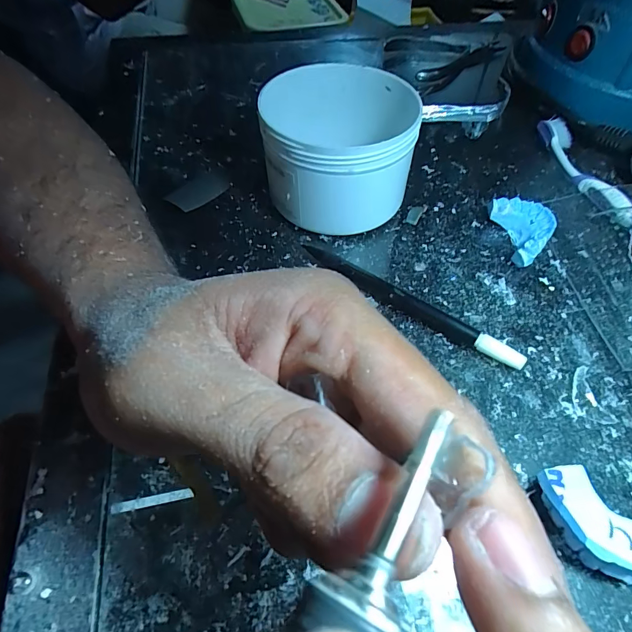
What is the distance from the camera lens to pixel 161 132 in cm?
32.0

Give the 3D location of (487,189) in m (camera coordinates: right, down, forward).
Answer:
(0.124, -0.089, 0.284)

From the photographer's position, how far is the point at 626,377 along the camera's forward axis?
0.195 metres

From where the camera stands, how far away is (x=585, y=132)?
311 mm

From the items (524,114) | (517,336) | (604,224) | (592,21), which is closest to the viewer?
(517,336)

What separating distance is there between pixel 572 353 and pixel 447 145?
19.0cm

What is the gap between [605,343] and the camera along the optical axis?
0.676ft

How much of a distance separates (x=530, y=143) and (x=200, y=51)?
315mm

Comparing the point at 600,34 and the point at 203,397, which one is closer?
the point at 203,397

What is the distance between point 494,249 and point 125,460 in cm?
23.4

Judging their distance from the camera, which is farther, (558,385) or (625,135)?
(625,135)

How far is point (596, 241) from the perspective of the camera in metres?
0.243

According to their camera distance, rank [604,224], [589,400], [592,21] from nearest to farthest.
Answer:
[589,400], [604,224], [592,21]

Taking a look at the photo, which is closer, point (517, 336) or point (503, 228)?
point (517, 336)

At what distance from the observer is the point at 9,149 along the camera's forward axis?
0.192 meters

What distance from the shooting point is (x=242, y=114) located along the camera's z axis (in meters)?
0.347

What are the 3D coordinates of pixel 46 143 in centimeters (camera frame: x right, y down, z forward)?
(-12.5, -8.0, 19.7)

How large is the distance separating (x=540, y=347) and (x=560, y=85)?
244mm

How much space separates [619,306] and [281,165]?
0.205 metres

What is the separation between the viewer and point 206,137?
1.027 feet

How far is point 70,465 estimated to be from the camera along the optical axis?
17.5cm

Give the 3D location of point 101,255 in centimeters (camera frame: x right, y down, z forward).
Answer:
(-7.9, -2.2, 15.3)

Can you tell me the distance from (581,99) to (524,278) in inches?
7.36
